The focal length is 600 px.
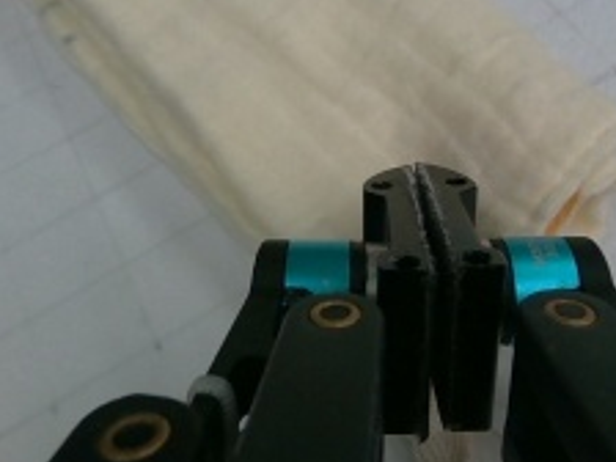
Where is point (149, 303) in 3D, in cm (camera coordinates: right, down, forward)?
(-3.3, 1.5, 13.1)

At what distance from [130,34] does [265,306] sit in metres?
0.097

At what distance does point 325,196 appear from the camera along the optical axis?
115 mm

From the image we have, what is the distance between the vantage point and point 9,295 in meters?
0.138

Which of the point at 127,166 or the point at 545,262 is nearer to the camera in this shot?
the point at 545,262

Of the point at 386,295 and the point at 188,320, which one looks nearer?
the point at 386,295

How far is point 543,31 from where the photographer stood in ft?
0.452

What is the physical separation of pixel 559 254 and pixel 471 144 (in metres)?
0.036

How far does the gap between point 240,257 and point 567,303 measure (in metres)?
0.071

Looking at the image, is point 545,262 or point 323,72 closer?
point 545,262

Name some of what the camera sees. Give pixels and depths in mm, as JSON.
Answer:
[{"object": "folded cream cloth", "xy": [320, 45], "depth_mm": 134}]

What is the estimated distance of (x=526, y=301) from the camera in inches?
2.85

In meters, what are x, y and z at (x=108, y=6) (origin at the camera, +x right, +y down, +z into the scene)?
(-0.052, -0.059, 0.156)

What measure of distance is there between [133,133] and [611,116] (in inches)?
4.27

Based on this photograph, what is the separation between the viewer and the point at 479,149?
0.360ft

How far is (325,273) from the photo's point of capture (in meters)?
0.083

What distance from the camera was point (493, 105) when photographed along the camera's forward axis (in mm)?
109

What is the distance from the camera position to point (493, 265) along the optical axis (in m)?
0.076
